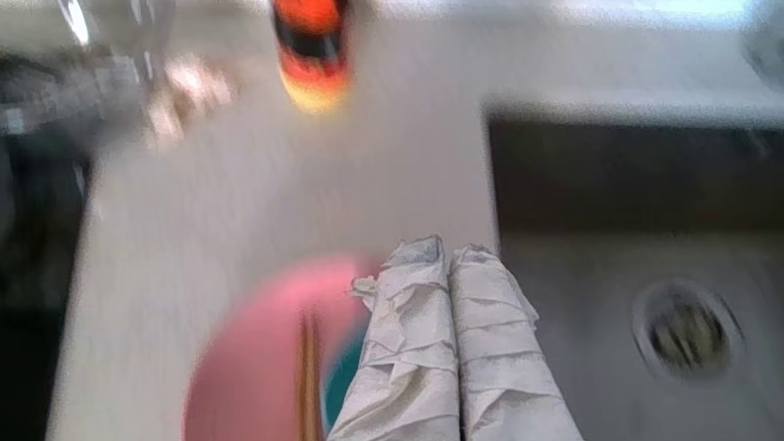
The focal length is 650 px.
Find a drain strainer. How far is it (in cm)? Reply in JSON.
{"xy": [687, 331], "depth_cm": 66.9}
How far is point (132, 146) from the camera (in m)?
0.480
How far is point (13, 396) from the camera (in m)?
0.403
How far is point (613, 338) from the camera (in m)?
0.663
